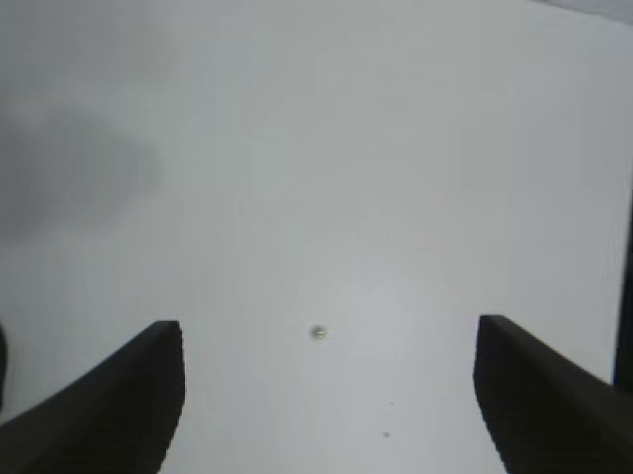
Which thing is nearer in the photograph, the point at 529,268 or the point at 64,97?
the point at 64,97

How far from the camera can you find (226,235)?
32.4 centimetres

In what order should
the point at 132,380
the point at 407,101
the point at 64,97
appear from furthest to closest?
the point at 407,101
the point at 64,97
the point at 132,380

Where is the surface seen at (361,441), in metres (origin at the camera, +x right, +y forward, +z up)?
(0.029, 0.349, -0.149)

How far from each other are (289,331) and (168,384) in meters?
0.23

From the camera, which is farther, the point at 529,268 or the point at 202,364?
the point at 529,268

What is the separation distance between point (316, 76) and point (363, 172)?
7.1 cm

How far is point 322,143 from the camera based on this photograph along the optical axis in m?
0.34

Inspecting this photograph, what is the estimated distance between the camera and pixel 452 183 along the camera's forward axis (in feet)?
1.21

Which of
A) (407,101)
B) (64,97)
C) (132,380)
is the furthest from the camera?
(407,101)

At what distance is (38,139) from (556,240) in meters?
0.36

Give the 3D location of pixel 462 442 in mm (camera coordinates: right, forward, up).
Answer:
(103, 370, -158)

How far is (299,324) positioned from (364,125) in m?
0.14

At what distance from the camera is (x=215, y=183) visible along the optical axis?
32.2 cm

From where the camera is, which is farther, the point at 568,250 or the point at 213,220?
the point at 568,250

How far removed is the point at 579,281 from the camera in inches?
15.63

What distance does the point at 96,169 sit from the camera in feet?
0.99

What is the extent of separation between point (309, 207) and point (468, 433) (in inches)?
7.97

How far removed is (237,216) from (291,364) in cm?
10.4

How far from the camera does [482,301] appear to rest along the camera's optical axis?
0.37 m

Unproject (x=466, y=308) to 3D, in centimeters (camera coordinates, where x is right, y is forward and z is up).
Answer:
(10.7, 37.1, -6.1)

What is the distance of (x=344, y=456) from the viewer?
34.6 centimetres

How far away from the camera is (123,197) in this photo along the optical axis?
30.7cm
